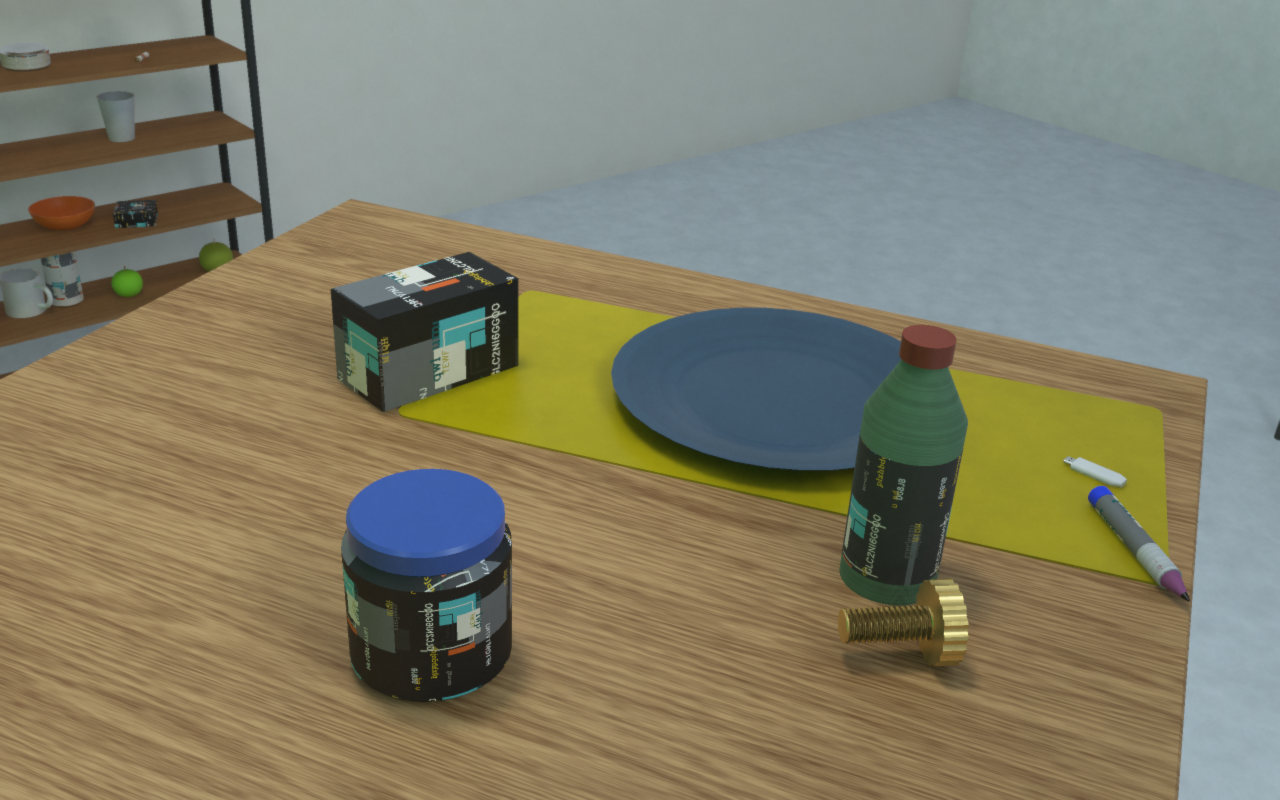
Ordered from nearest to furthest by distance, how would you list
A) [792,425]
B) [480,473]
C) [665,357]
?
[480,473] → [792,425] → [665,357]

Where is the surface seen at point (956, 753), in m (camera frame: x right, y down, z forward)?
(0.163, 0.182, 0.654)

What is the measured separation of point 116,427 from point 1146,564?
2.294 feet

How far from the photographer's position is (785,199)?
389.5 centimetres

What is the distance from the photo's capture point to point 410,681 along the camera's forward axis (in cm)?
65.4

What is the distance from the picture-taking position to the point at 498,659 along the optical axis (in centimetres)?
67.7

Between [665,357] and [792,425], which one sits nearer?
[792,425]

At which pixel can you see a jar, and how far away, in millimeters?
[428,584], 628 millimeters

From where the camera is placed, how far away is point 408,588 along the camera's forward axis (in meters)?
0.627

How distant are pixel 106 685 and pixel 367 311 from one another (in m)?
0.328

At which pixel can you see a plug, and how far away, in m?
(1096, 471), 0.893 m

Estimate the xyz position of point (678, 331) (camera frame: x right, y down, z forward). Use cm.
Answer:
(3.2, -5.6, 103.9)

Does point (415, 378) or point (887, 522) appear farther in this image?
point (415, 378)

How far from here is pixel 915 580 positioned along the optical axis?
0.753m

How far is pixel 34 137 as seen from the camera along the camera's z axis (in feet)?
9.274

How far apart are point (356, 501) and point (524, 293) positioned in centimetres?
49.3

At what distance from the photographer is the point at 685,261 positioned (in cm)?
342.6

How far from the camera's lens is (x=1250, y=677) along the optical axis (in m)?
2.029

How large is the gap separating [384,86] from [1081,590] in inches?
114.03
